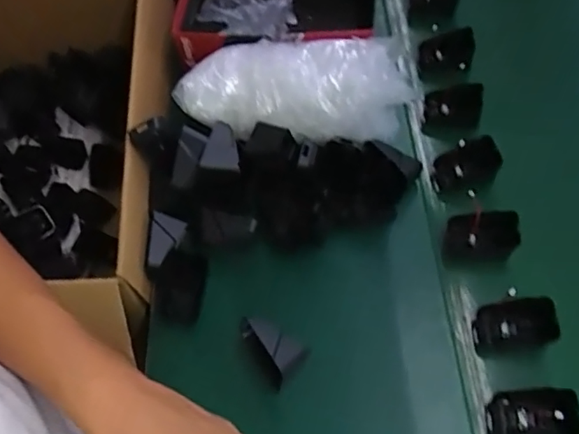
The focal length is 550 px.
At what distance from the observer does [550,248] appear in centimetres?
157.2

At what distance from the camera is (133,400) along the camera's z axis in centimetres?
27.5

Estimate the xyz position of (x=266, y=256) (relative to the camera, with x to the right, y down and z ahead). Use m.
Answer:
(-0.024, 0.041, 0.572)

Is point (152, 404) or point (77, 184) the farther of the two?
point (77, 184)

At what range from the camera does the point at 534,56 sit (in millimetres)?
1109

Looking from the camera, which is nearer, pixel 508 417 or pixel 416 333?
pixel 508 417

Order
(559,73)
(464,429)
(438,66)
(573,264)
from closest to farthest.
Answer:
(464,429)
(438,66)
(559,73)
(573,264)

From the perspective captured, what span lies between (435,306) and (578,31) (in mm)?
845

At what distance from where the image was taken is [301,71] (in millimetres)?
574

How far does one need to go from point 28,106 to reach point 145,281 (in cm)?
48.5

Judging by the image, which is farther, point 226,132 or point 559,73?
point 559,73

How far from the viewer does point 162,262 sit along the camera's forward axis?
55.6 cm

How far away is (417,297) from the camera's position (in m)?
0.56

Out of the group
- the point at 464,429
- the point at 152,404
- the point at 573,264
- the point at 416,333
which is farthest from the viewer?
the point at 573,264

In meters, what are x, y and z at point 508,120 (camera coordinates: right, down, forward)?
(0.504, -0.221, 1.274)

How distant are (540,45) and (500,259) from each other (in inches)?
27.51

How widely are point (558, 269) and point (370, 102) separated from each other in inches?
48.75

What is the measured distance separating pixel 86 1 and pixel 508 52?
2.580ft

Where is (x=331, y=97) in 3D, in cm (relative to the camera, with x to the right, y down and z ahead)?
(4.3, -12.4, 57.7)

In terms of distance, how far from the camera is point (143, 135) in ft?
1.90

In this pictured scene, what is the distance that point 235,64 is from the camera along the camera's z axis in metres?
0.59

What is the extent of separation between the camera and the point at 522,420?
0.49m

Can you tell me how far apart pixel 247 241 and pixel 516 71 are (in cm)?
85.6
